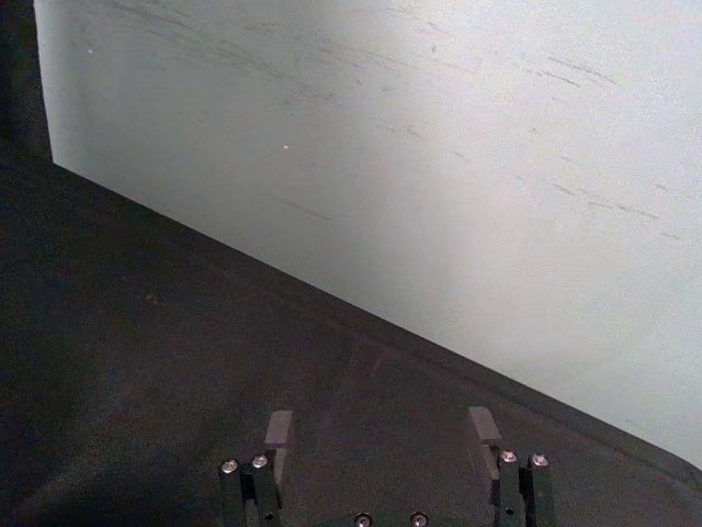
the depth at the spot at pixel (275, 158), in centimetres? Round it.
Approximately 72 cm.

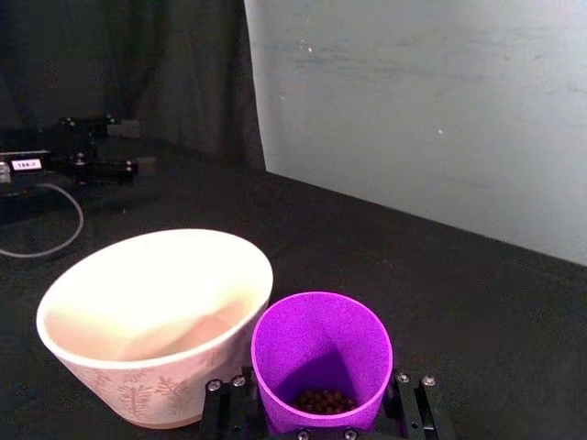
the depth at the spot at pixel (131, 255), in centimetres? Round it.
Approximately 26 cm.

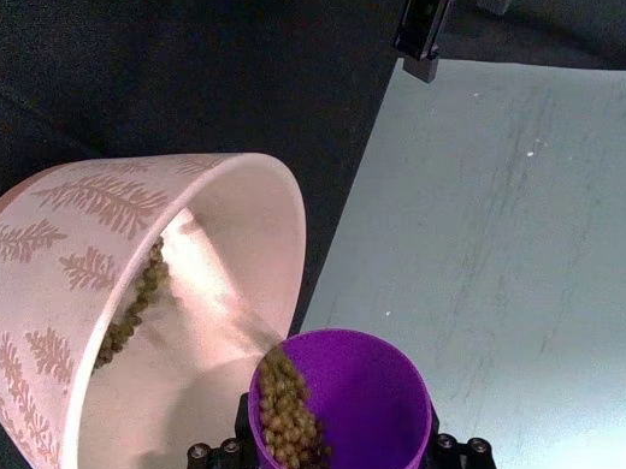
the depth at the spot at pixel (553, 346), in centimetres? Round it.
Approximately 70 cm.

